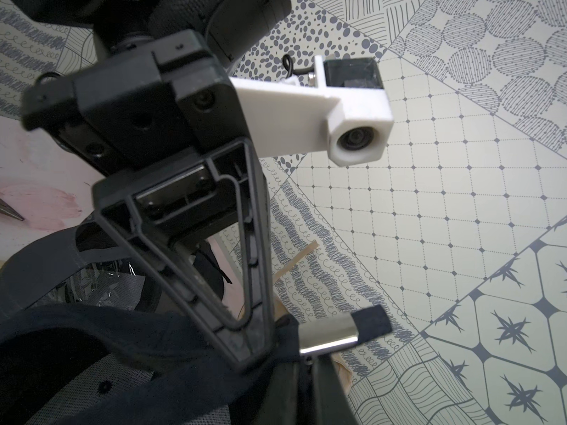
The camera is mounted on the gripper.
Q: What is the distance between the camera and the buckle located at (327, 336)? A rough figure will do. Answer in a sentence.
A: The depth of the buckle located at (327, 336) is 7 centimeters.
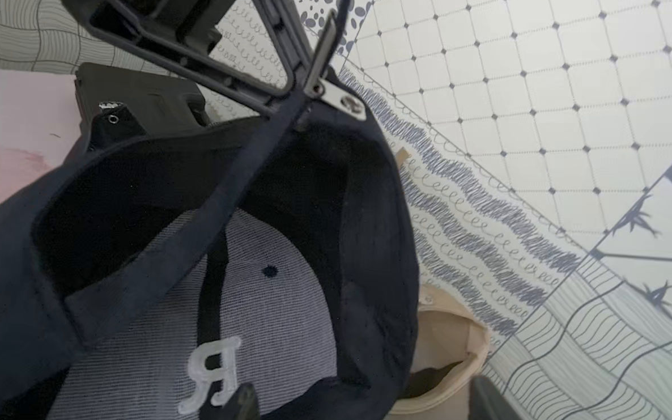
Q: What is the distance between the camera and point (459, 146)? A rough figure will do. Answer in a sentence.
A: The depth of point (459, 146) is 49 centimeters.
